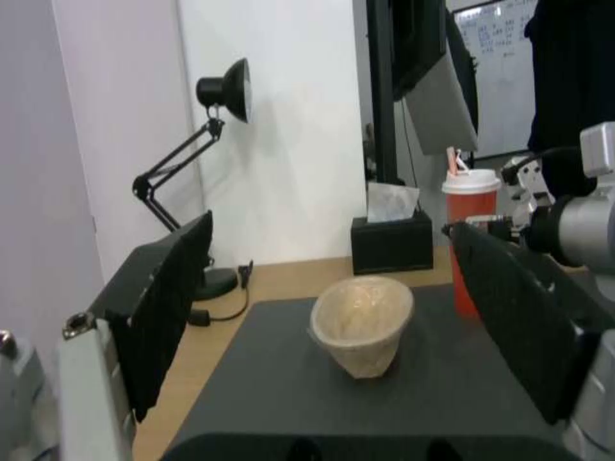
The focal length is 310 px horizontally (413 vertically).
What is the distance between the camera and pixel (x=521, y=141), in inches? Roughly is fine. 104 in
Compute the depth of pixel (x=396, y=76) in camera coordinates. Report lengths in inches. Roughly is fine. 39 in
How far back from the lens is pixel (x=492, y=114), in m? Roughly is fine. 2.68 m
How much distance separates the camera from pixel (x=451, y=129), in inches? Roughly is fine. 74 in
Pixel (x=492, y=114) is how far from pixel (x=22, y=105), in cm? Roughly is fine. 304 cm
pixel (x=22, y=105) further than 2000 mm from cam No
